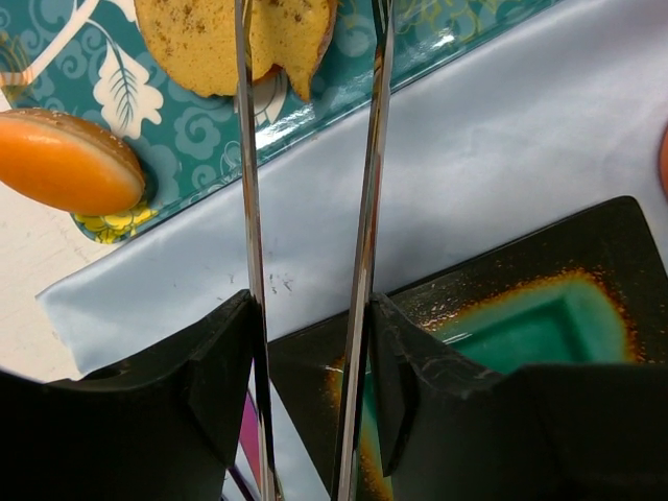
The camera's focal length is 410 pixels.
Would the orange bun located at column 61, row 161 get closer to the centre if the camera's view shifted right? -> no
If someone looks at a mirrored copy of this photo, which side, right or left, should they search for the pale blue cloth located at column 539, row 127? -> left
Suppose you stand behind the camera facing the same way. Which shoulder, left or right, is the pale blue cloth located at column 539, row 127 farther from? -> left
